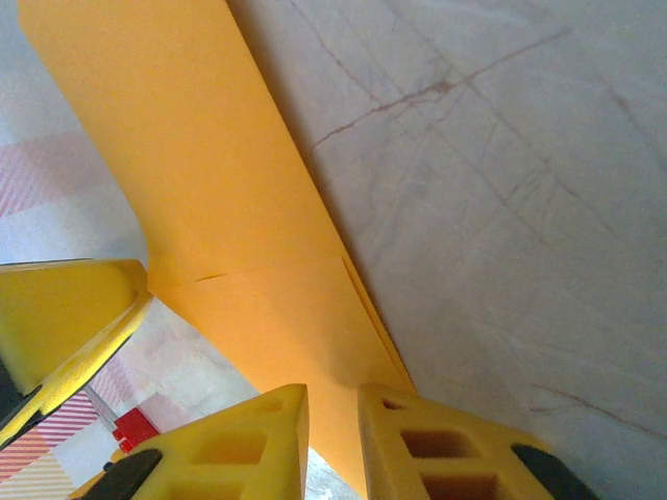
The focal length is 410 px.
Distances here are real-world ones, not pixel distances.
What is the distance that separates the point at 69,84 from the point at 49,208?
139 mm

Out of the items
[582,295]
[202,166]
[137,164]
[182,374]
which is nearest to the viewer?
[582,295]

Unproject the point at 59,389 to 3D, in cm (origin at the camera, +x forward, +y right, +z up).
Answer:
(13.3, -8.8, -4.5)

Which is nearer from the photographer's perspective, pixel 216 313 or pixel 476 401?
pixel 476 401

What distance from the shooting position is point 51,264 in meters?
0.13

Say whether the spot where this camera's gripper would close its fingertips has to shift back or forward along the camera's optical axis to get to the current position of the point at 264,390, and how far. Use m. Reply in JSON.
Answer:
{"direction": "forward", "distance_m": 0.038}

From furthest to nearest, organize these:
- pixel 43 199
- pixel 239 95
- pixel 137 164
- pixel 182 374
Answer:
pixel 43 199 > pixel 182 374 > pixel 137 164 > pixel 239 95

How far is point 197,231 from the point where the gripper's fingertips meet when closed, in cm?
6.0

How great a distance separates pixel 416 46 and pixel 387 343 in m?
0.05

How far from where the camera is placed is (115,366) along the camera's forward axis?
321 mm

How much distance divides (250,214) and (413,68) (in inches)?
2.01

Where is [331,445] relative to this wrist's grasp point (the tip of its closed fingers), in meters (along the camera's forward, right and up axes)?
(0.022, -0.001, -0.019)

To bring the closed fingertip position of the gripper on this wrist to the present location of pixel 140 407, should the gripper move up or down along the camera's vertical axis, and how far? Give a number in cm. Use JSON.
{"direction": "down", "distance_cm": 9.1}

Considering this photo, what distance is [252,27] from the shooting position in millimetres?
68

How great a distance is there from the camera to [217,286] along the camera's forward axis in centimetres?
12.2

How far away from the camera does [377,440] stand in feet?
0.22

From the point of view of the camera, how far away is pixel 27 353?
0.11 metres

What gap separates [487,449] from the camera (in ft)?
0.20

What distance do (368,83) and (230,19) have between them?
0.03 metres

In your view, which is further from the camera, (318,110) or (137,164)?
(137,164)

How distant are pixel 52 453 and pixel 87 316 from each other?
2.221ft

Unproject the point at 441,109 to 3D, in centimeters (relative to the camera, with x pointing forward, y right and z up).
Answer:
(5.2, 1.4, 1.8)

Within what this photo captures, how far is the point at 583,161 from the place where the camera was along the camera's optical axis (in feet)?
0.14

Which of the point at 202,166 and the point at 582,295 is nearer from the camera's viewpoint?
the point at 582,295

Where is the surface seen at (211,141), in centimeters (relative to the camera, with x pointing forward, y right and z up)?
(9.0, -2.6, 2.4)

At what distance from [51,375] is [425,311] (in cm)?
10.4

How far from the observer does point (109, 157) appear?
136mm
